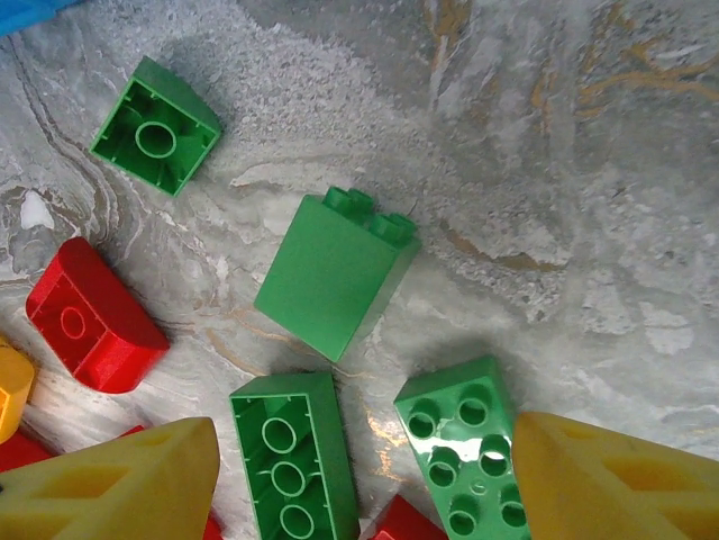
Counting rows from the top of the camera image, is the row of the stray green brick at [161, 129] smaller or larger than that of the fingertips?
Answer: Smaller
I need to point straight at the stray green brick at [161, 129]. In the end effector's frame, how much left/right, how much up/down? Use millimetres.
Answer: Left: 73 millimetres, up: 51 millimetres
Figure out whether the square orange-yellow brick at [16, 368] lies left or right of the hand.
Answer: Left
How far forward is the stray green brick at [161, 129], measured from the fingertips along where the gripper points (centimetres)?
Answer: 9.5 centimetres
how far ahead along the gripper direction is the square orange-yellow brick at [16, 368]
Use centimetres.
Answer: 9.7 centimetres
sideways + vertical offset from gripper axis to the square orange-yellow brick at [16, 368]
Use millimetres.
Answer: Left: 163 millimetres, down: 57 millimetres
